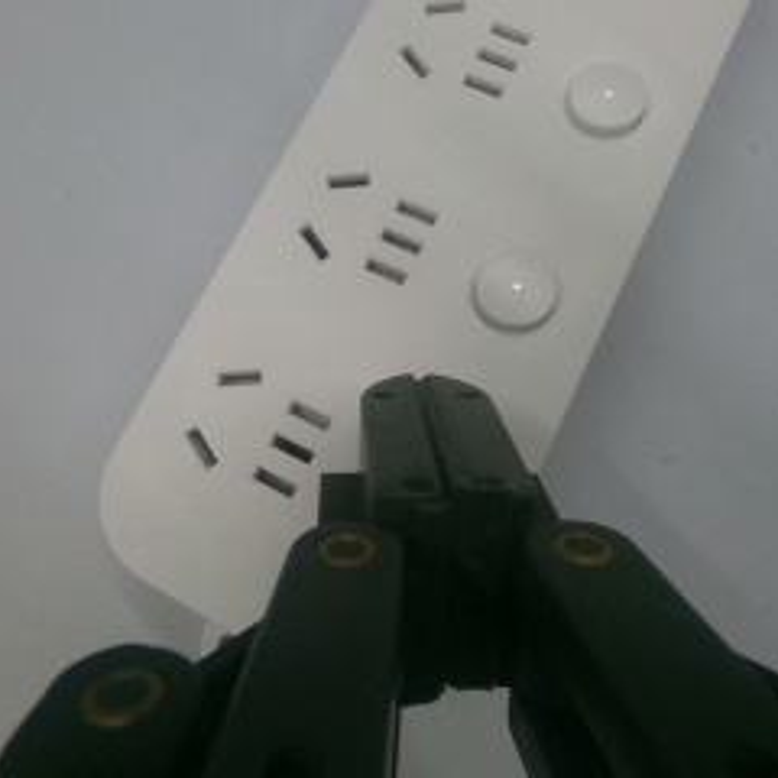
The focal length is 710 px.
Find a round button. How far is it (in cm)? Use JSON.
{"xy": [517, 293], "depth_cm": 12.3}
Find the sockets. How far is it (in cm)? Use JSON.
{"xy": [371, 235], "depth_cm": 12.8}
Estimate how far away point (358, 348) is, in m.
0.123
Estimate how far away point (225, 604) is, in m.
0.115
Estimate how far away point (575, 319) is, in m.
0.122
